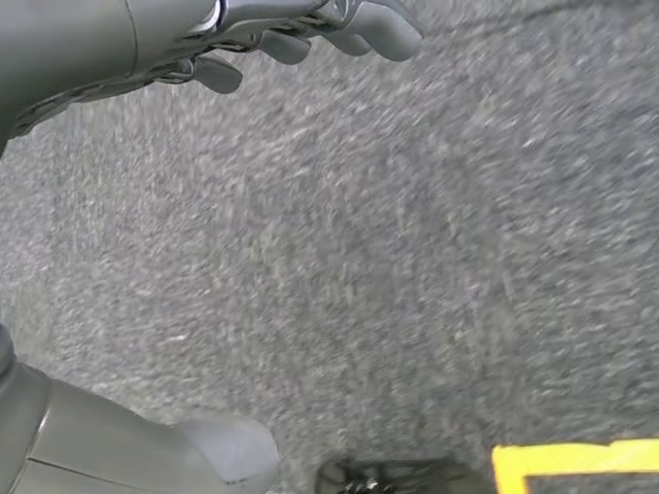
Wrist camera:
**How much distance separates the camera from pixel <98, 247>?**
703 mm from the camera.

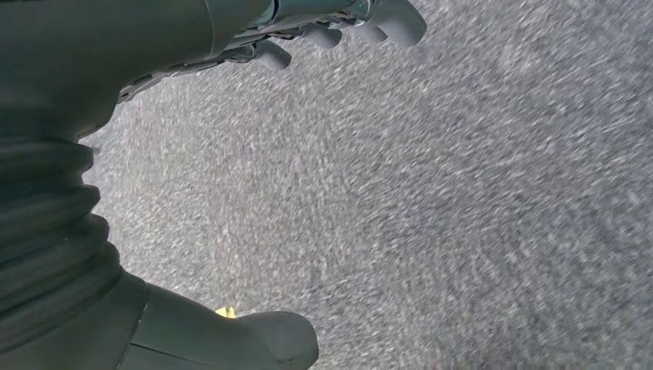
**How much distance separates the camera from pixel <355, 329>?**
482 mm from the camera.

